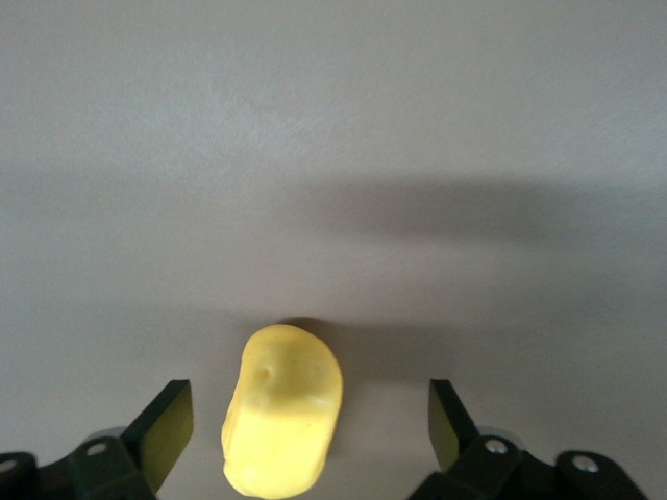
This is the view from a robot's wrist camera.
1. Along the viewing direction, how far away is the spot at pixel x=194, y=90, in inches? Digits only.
7.9
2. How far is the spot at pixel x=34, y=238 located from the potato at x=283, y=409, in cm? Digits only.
17.4
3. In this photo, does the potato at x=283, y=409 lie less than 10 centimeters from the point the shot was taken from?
Nope.
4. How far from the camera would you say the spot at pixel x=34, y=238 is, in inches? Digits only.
8.9
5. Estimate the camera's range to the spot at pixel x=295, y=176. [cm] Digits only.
20.4
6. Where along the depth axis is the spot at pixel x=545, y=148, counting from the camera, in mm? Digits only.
189
